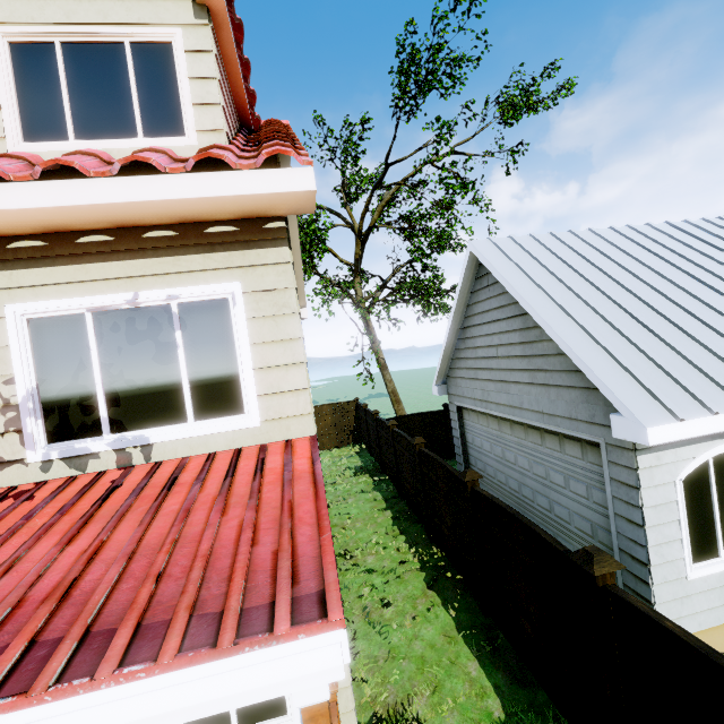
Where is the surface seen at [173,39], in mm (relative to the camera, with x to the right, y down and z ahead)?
(-1781, -3055, 3424)

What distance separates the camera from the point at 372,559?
27.0 ft

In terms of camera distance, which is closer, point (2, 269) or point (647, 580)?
point (2, 269)

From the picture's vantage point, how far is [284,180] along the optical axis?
10.1 ft

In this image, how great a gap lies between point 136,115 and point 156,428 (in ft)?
9.57

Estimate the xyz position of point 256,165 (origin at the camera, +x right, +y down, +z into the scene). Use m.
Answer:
(-0.88, -1.63, 3.01)

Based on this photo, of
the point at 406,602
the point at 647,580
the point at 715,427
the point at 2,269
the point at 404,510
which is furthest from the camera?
the point at 404,510

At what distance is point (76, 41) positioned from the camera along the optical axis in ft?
10.8

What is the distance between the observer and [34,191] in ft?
9.11

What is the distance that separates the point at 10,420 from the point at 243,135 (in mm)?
4053

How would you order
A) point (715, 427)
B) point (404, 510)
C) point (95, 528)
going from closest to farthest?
point (95, 528) → point (715, 427) → point (404, 510)

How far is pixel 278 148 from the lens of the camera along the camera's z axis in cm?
298

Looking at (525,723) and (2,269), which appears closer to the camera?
(2,269)

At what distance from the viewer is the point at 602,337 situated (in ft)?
17.1

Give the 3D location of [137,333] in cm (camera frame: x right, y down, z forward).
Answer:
(-210, -27, 339)

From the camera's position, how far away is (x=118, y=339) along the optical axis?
3361mm

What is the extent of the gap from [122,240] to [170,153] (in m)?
0.89

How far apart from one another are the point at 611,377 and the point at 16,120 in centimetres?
684

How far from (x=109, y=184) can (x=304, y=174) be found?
60.6 inches

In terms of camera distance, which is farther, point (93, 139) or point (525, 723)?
point (525, 723)

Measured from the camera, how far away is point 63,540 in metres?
2.33

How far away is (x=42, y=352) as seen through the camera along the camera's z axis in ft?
10.7

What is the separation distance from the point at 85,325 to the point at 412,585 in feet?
23.0
